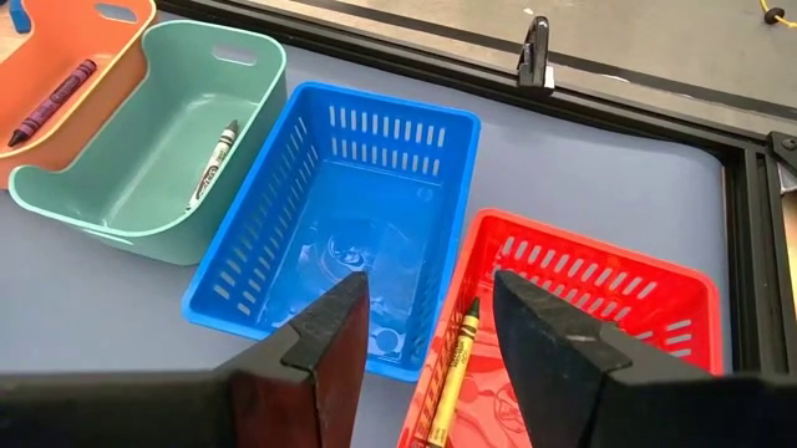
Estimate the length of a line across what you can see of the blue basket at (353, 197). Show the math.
Physical size ≈ 11.2 cm
Opposite edges: (238, 192), (455, 252)
Size in pixels = √((455 - 238)² + (252 - 192)²) = 225 px
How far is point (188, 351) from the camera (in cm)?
22.1
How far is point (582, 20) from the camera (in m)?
1.78
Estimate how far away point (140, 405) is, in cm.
3.5
